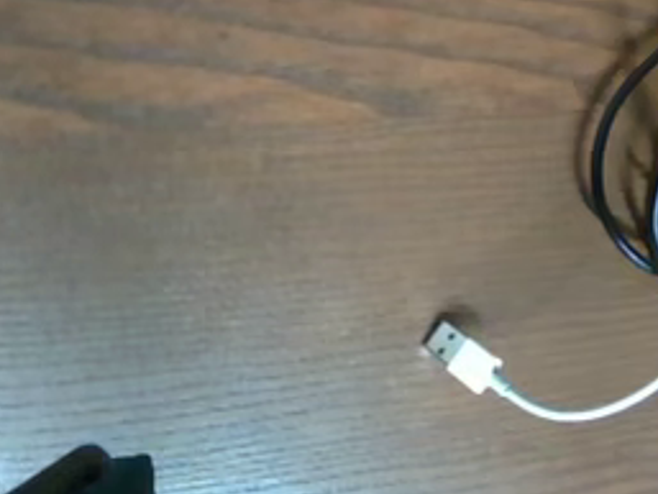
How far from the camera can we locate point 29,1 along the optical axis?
25.0 centimetres

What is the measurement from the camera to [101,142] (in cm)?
25.9

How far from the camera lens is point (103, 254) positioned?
0.263m

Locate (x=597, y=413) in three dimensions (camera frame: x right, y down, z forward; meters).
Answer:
(0.104, 0.064, 0.316)

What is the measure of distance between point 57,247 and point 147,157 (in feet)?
0.123

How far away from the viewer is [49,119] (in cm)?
25.5

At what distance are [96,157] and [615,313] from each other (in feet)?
0.653

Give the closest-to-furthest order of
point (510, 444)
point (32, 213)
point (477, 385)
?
1. point (32, 213)
2. point (477, 385)
3. point (510, 444)

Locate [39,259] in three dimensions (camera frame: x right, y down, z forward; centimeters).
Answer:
(-8.5, 0.3, 25.8)

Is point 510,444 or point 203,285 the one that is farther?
point 510,444

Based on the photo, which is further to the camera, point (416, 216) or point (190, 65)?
point (416, 216)

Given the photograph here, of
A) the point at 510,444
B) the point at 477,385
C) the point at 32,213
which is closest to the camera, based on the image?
the point at 32,213

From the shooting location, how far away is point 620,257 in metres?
0.316

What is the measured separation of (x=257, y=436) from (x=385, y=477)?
4.9 centimetres

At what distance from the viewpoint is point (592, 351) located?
0.317 m

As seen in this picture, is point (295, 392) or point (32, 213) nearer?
point (32, 213)

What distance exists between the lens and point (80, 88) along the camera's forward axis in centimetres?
25.6

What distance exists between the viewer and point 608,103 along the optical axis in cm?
30.8

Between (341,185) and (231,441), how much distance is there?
3.60 inches

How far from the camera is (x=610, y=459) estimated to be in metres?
0.324

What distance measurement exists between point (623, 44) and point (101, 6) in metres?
0.189

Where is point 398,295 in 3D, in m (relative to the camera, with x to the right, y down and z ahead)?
(0.025, 0.017, 0.292)

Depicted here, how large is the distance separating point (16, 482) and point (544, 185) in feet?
0.658
